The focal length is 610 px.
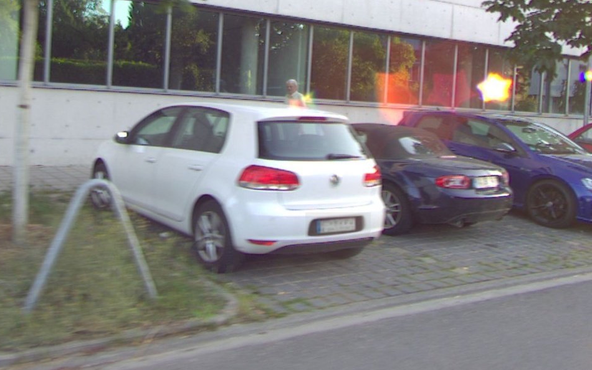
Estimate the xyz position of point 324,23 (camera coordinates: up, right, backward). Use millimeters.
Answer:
(3691, 669, -14678)

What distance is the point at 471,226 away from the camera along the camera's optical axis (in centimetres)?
864

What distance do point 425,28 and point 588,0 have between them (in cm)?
472

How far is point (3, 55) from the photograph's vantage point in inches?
1045

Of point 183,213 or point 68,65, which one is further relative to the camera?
point 68,65

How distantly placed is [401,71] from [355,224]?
43.2 metres

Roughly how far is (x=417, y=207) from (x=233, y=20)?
12.5 metres

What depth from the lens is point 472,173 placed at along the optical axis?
769 cm

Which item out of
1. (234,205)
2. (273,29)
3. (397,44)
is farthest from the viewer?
(397,44)

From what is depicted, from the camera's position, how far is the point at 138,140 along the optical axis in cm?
656

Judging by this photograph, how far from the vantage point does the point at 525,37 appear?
37.7ft

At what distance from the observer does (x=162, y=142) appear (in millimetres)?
6198

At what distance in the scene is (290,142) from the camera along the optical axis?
17.8ft

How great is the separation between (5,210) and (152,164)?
6.00 ft

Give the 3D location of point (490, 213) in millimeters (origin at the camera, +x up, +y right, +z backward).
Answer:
(-302, 2276, -7965)

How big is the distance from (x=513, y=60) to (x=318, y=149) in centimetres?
746

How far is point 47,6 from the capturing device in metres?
10.4

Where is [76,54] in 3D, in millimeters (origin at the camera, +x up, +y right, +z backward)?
(6804, -11940, -31757)

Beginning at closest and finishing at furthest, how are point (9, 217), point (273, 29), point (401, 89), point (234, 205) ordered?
1. point (234, 205)
2. point (9, 217)
3. point (273, 29)
4. point (401, 89)

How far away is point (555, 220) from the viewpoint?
914 centimetres

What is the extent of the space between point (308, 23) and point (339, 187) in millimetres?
9500

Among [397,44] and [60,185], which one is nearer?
[60,185]

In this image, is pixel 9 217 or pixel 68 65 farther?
pixel 68 65
